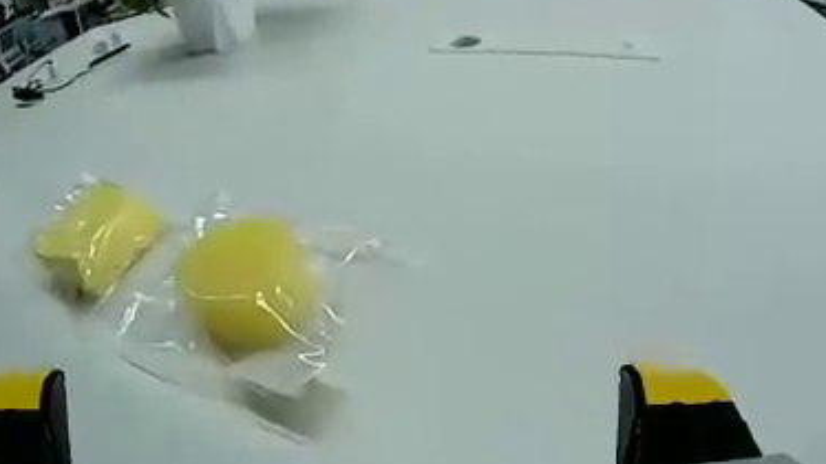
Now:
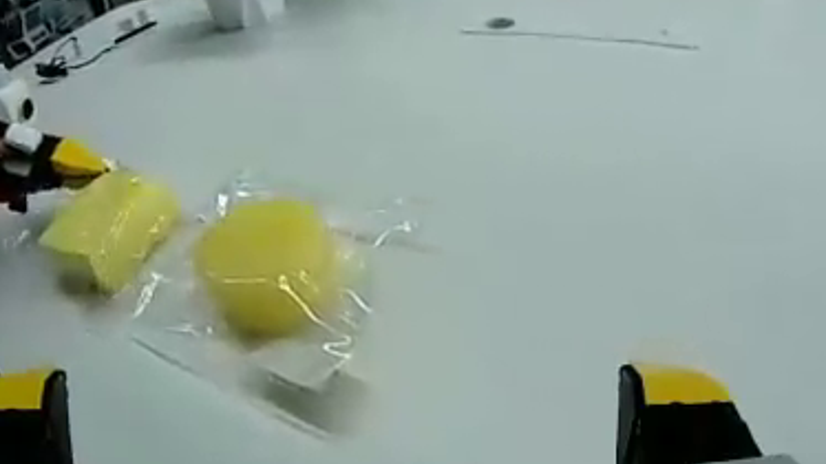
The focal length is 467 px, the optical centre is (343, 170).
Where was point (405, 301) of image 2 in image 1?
[376, 313]
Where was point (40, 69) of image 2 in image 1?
[17, 92]
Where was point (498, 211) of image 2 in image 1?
[463, 224]
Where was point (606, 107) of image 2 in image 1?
[568, 121]
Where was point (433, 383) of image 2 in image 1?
[405, 388]
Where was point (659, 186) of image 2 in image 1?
[619, 195]
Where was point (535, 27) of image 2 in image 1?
[503, 44]
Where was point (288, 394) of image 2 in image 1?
[269, 403]
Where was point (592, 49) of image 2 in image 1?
[556, 65]
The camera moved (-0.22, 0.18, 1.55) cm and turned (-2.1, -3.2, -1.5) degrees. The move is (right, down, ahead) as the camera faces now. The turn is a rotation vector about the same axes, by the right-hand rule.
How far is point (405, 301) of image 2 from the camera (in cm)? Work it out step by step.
Same point in image 1: (376, 313)
Lens distortion: small
Without the rotation = (376, 313) rotated by (2.1, 3.2, 1.5) degrees = (398, 296)
Parallax in x = 398 - 405 = -7 px, too small to triangulate
Estimated depth: about 24.2 cm
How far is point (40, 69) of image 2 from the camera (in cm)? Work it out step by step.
Same point in image 1: (17, 92)
Lens distortion: too large to triangulate
Estimated depth: about 96.4 cm
